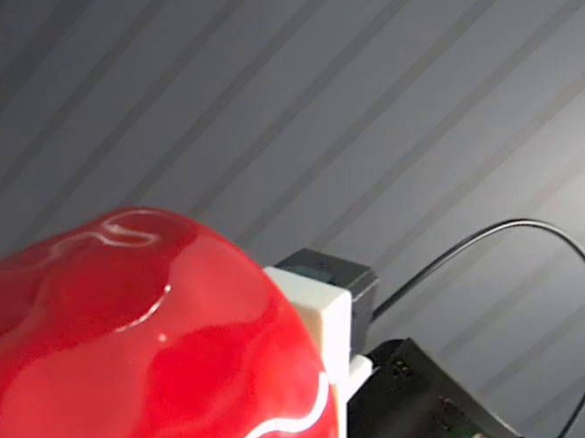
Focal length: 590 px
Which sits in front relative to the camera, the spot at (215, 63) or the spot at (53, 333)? The spot at (53, 333)
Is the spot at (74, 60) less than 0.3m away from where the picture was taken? No
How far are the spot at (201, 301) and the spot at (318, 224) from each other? 0.555m
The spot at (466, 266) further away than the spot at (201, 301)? Yes
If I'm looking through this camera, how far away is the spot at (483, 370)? 0.688m
